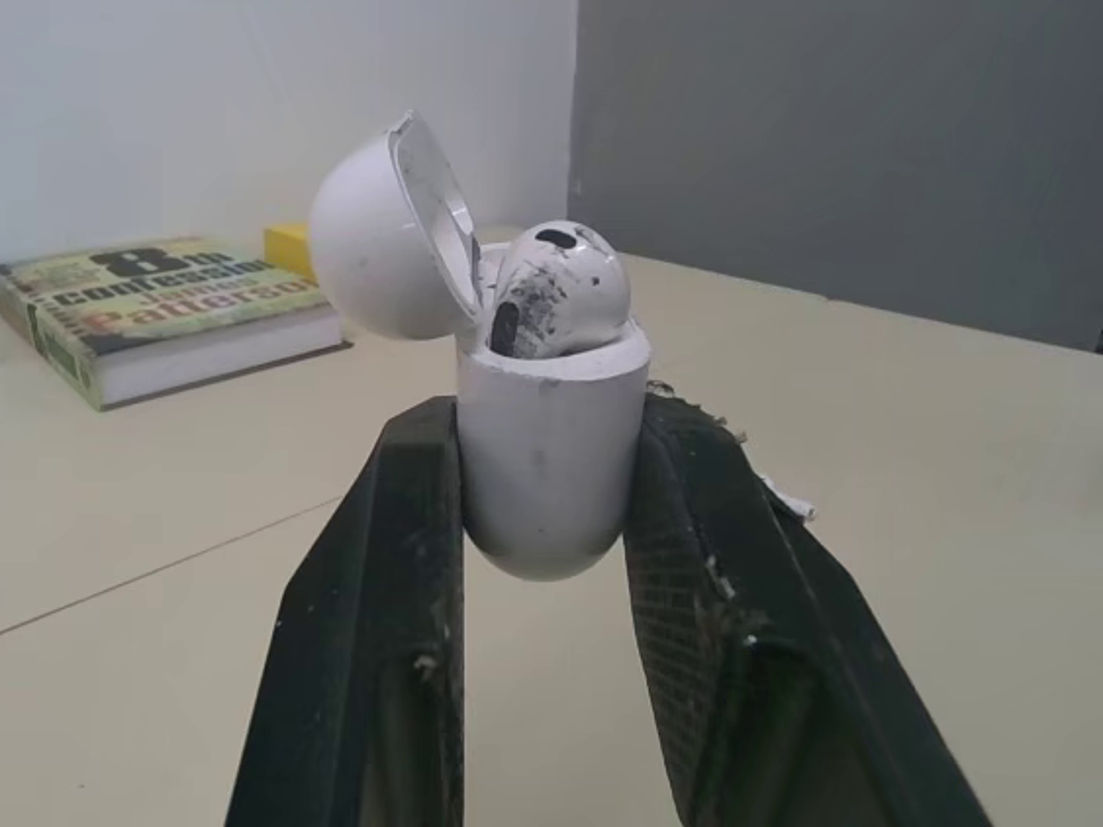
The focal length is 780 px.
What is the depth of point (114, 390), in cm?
41.8
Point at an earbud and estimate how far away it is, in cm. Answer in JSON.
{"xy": [561, 296], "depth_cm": 7.5}
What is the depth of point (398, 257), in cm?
7.1
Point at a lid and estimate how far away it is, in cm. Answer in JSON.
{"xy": [394, 253], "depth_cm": 7.1}
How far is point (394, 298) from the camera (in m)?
0.074
